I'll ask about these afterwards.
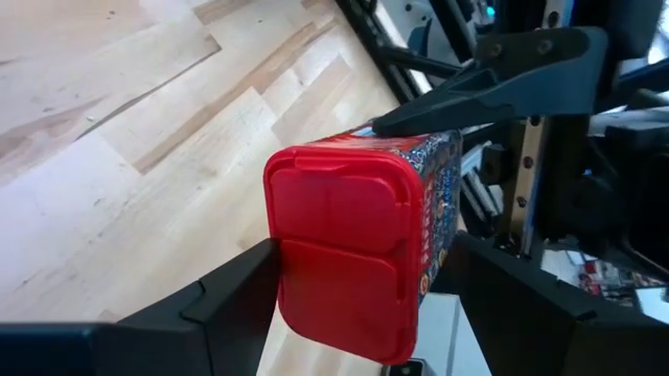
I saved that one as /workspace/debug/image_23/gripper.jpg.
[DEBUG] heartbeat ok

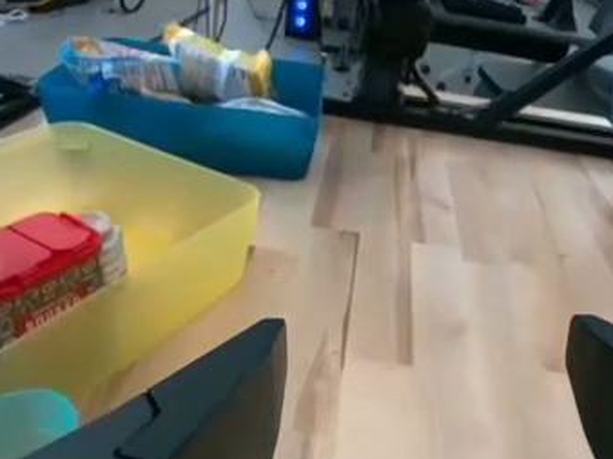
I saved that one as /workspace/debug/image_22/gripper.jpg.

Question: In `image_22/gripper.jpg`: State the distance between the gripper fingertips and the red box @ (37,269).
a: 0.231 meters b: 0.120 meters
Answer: a

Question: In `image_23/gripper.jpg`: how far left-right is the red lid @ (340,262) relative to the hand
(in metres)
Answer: 0.009 meters left

